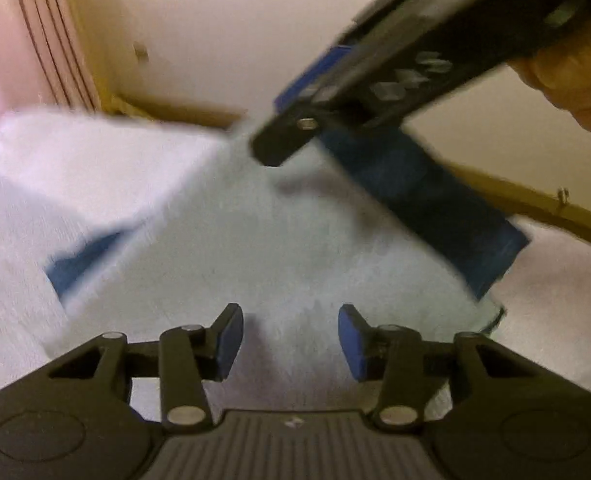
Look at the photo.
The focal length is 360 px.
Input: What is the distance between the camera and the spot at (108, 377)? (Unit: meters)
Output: 0.073 m
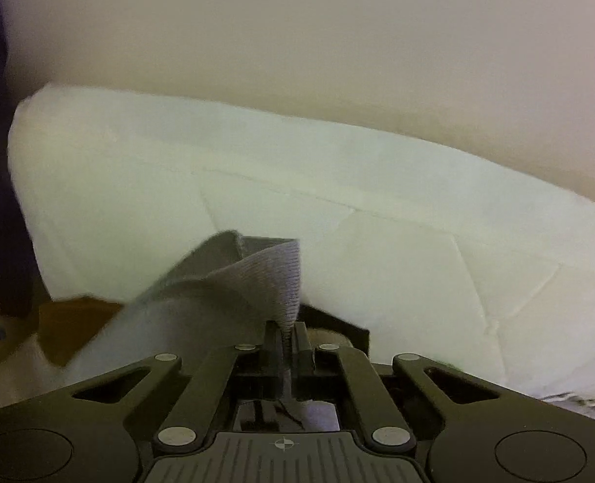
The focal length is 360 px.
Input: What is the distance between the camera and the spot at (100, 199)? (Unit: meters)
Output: 0.266 m
